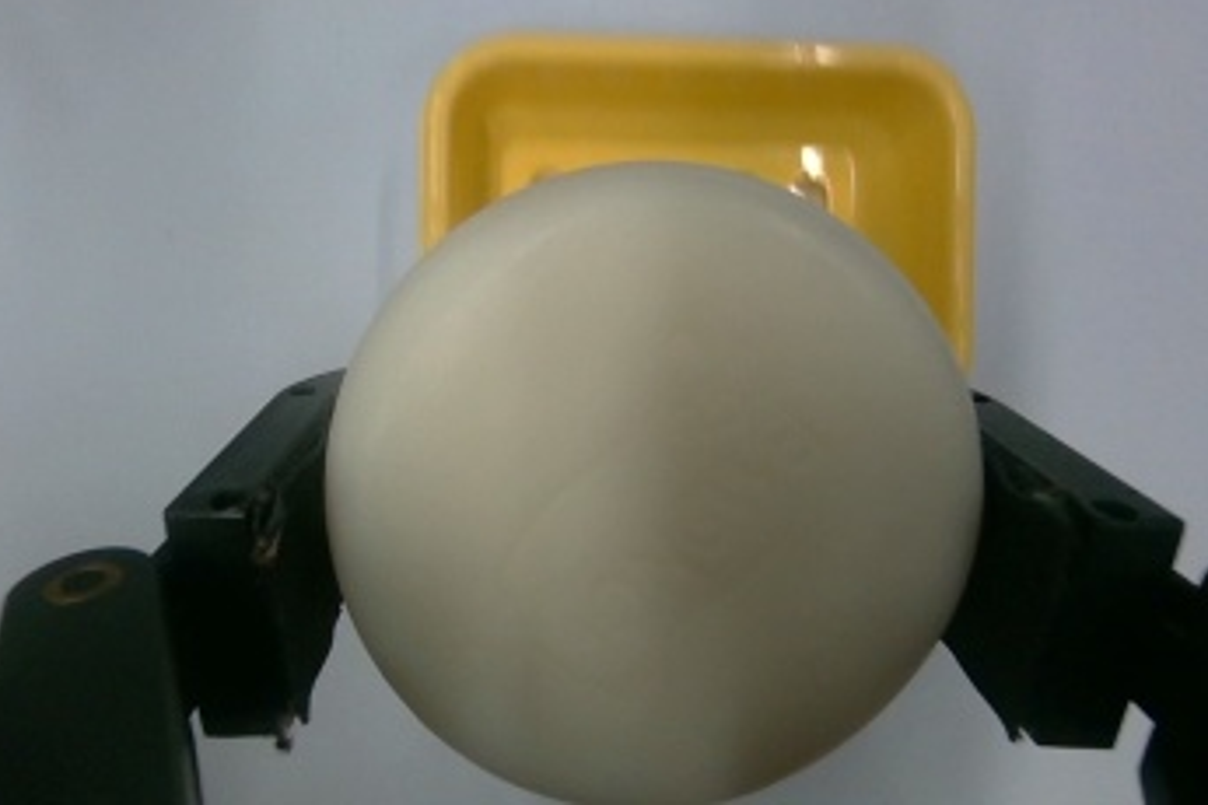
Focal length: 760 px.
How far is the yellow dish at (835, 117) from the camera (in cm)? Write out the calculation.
Real size ≈ 12.9 cm
Edges: (429, 99), (970, 212)
Size in the image = √((970 − 429)² + (212 − 99)²) = 553 px
Depth = focal length × real size / size in the image = 760 × 12.9 / 553 = 17.7 cm
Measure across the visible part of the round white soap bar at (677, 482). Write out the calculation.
Real size ≈ 5.6 cm
Edges: (330, 482), (978, 482)
Size in the image = 978 − 330 = 648 px
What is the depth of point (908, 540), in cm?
6.2
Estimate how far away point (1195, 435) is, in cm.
22.1
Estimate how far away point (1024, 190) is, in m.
0.217
